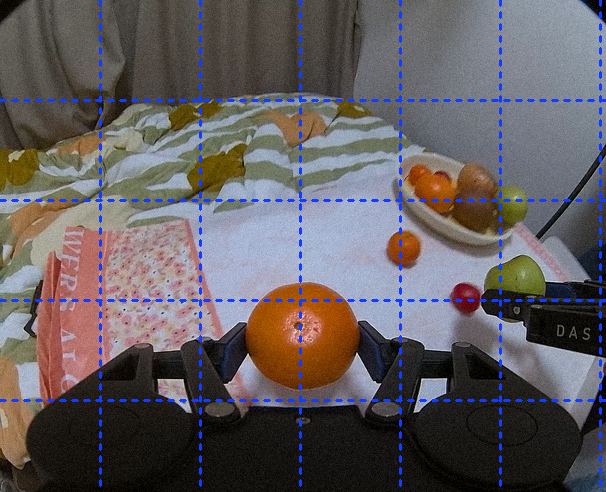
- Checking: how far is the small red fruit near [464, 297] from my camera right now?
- 0.254 m.
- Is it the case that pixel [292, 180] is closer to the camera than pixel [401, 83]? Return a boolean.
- True
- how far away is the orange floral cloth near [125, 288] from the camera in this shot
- 0.244 m.
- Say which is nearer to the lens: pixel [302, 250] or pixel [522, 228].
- Pixel [302, 250].
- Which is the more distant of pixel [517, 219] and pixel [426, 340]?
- Pixel [517, 219].
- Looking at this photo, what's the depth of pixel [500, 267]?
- 0.175 m.
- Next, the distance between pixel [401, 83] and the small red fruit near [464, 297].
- 1.132 m.
